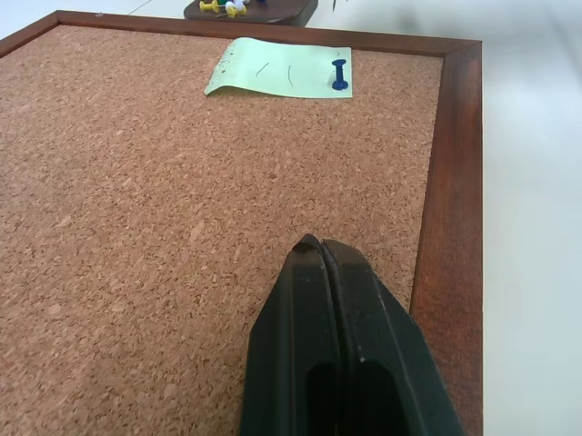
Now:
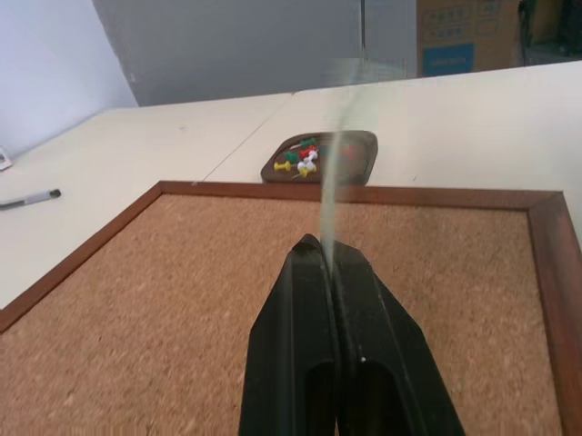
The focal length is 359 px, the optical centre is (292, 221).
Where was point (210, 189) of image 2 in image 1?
[118, 21]
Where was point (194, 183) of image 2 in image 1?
[98, 15]
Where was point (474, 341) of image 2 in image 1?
[365, 156]
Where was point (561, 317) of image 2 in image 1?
[448, 138]
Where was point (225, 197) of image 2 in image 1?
[134, 30]
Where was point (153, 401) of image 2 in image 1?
[28, 203]
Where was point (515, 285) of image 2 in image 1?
[415, 115]
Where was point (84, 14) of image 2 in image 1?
out of view
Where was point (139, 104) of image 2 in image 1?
out of view
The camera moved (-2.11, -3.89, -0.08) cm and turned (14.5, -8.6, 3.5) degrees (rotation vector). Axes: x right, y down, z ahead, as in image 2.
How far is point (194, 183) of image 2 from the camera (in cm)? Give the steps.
Match in image 1: (98, 15)
Lens distortion: too large to triangulate
Depth by eye ≈ 29.5 cm
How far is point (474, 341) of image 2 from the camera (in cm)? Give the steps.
Match in image 1: (365, 156)
Lens distortion: small
Corrected for the turn = (365, 156) rotated by (-14.5, 8.6, -3.5) degrees = (420, 241)
Parallax in y = 241 − 341 = -100 px
Pixels from centre = 241 − 221 = 20 px
Depth = (focal length × move down − pixels from centre × move ahead) / parallax = (359 × (-3.89) − 20 × (-0.08)) / (-100) = (-1396.51 − (-1.6)) / (-100) = -1394.91 / (-100) = 13.9 cm
